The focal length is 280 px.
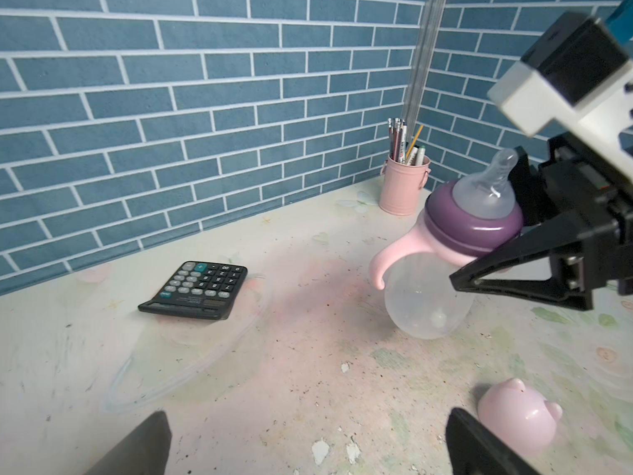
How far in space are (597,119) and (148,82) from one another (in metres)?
0.539

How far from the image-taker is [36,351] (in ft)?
1.140

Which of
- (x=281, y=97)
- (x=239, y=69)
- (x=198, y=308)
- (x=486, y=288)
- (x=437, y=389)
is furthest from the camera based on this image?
(x=281, y=97)

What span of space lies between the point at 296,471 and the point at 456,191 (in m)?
0.285

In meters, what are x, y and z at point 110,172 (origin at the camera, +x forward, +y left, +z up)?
(0.471, 0.353, 0.103)

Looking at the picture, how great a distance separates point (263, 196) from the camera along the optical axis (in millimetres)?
690

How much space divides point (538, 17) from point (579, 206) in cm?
63.3

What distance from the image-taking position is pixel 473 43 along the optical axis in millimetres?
683

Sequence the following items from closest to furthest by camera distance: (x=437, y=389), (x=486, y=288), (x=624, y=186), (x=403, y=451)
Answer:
1. (x=624, y=186)
2. (x=486, y=288)
3. (x=403, y=451)
4. (x=437, y=389)

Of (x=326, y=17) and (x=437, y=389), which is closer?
(x=437, y=389)

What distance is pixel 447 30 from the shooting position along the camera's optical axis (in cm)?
71.5

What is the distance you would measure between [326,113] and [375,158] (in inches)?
9.66

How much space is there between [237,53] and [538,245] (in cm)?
53.7

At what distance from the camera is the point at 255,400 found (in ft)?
1.047

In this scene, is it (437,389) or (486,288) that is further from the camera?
(437,389)

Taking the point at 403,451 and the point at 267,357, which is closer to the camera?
the point at 403,451

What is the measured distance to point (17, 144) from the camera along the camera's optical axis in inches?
15.19

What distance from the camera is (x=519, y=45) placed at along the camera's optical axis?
2.042ft

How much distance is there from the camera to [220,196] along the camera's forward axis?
0.617m

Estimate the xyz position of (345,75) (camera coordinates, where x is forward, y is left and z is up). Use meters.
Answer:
(0.678, -0.064, 0.351)

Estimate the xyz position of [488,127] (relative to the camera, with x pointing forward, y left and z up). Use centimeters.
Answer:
(71.2, -41.7, 24.6)

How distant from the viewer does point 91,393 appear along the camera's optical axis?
31.1cm

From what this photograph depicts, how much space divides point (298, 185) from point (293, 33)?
0.988 ft
